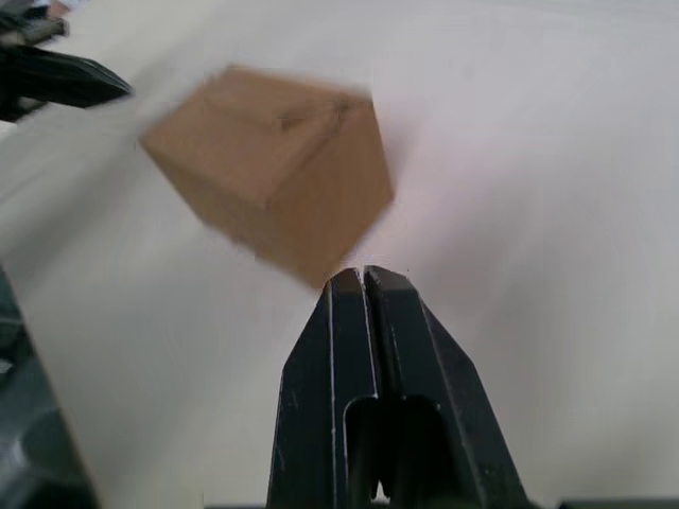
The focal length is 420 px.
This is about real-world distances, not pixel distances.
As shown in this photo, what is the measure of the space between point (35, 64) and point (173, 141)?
0.138 m

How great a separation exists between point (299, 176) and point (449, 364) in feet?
0.345

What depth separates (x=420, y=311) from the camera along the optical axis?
74mm

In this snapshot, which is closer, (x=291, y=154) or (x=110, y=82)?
(x=291, y=154)

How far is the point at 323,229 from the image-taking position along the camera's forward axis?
17.4 centimetres

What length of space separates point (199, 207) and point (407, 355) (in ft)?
0.589

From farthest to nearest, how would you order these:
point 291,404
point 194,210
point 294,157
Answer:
point 194,210, point 294,157, point 291,404

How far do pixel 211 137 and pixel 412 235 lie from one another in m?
0.098

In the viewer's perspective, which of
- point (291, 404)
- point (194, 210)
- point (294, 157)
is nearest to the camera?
point (291, 404)

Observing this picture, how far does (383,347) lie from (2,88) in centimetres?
30.7

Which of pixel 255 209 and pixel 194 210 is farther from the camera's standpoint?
pixel 194 210

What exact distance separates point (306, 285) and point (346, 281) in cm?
11.0

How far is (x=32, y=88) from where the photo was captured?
0.255 m

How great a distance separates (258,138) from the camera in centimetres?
16.7

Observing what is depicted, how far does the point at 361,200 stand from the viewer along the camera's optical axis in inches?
7.27

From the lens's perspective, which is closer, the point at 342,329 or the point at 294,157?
the point at 342,329

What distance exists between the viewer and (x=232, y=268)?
211 millimetres

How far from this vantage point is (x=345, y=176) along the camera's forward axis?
0.172 metres

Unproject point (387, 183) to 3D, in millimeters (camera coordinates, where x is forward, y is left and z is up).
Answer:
(194, -22, 32)

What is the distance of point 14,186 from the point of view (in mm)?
365

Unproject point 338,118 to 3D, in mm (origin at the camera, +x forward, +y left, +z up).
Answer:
(161, 1, 52)

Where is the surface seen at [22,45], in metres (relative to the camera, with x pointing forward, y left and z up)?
(0.247, 0.192, 0.125)

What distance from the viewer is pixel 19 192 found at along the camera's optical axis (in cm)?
35.6
